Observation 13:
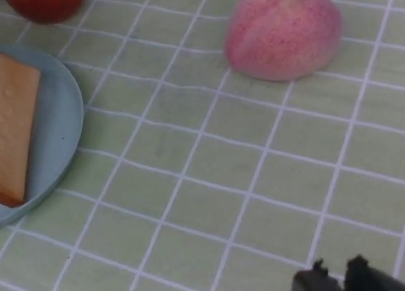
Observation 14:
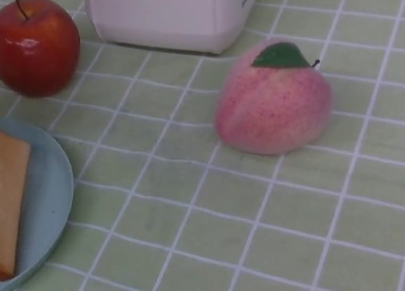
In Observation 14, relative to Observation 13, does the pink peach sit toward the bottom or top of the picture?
Bottom.
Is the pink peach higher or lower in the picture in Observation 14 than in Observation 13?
Lower.
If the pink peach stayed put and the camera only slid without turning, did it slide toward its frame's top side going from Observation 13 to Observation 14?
Yes.
